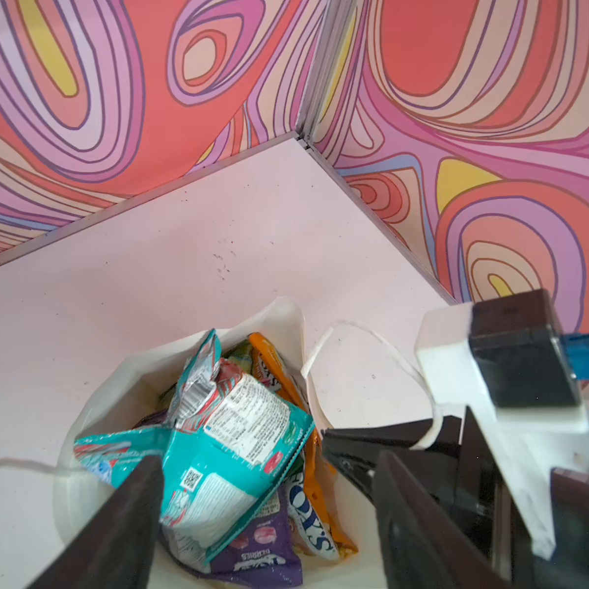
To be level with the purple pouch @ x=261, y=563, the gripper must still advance 8.6 cm.
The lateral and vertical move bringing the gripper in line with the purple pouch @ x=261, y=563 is 0.0 cm left and 22.5 cm down.
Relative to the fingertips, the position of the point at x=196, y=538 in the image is lower.
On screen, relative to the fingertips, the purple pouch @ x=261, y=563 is lower.
